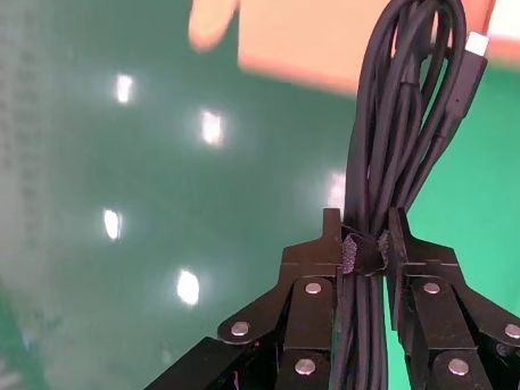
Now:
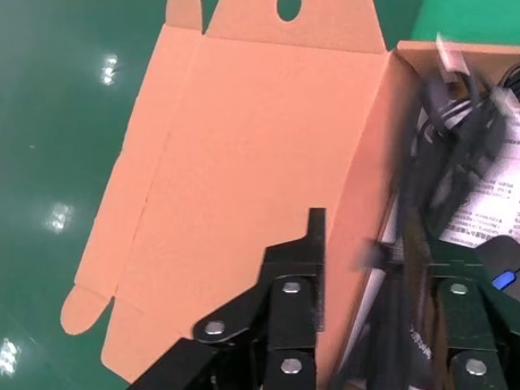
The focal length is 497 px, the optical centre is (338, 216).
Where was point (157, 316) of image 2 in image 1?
[286, 21]
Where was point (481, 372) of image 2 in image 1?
on the gripper
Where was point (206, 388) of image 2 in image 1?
on the gripper
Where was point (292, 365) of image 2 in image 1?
on the gripper
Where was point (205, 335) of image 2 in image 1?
on the gripper
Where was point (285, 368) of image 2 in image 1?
on the gripper
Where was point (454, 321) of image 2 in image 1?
on the gripper
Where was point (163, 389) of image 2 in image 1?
on the gripper
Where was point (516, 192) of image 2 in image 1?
out of view
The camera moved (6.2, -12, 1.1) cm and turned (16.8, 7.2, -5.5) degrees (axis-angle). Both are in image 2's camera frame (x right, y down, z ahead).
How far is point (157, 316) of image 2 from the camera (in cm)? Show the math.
Same point in image 1: (286, 21)
Lens distortion: small
With the camera's turn undone = (286, 21) rotated by (-16.8, -7.2, 5.5) degrees = (239, 167)
Shift in y = 167 - 316 = -149 px
Pixels from centre = 167 - 216 = -49 px
Depth = (focal length · move down - pixels from centre · move ahead) / shift = (497 · (-12) - (-49) · 1.1) / (-149) = (-5964 - (-53.9)) / (-149) = -5910.1 / (-149) = 39.7 cm
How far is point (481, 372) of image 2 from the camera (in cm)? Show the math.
Same point in image 1: it moves with the camera, so can't triangulate
Depth by eye ≈ 9.3 cm
